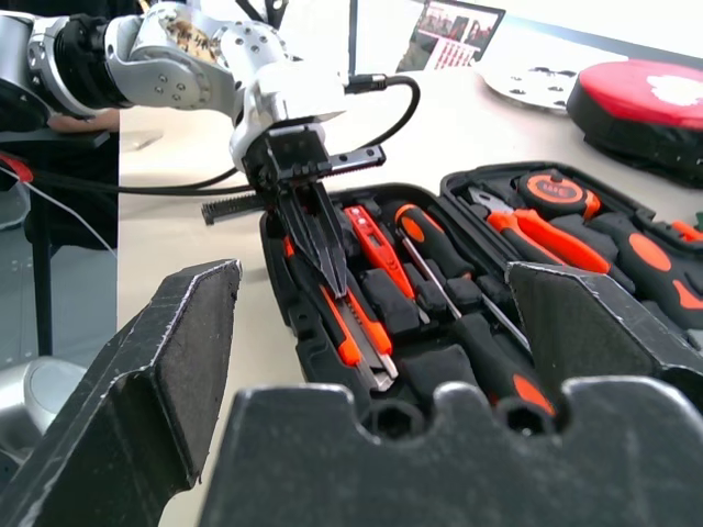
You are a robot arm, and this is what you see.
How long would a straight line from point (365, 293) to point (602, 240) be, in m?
Approx. 0.177 m.

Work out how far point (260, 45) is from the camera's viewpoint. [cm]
Approx. 28.5 cm.

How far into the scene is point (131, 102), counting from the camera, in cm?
Approx. 32.1 cm.

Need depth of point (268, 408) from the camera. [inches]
Approx. 1.9 in.

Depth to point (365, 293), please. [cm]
Approx. 26.5 cm.

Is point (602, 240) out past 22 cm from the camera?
Yes.

